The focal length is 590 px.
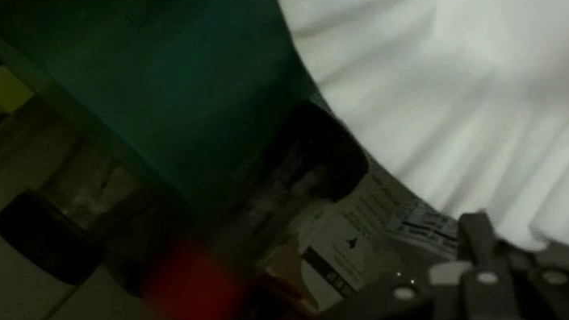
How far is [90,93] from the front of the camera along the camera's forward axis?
0.16m

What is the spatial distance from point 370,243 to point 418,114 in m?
0.12

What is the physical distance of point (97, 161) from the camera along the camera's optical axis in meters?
0.25

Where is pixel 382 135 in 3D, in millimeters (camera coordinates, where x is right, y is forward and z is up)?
(25, 153, 6)

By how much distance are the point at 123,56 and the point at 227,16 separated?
0.03m

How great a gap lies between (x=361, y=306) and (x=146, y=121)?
0.270 ft

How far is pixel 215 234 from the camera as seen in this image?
8.79 inches

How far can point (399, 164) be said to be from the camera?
0.502 ft

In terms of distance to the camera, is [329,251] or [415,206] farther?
[329,251]

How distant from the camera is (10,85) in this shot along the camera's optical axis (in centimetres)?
26.6

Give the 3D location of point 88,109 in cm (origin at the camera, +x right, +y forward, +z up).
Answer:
(-4.8, 15.9, 1.2)

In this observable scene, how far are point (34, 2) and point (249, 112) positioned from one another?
0.06 metres

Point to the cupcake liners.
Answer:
[541,51]

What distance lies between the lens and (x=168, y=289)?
0.717 ft

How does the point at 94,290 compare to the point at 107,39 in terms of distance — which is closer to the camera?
the point at 107,39

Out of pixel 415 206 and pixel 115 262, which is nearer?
pixel 415 206

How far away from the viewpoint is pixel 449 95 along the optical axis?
14.7 cm

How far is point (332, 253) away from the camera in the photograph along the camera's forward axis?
0.26 metres
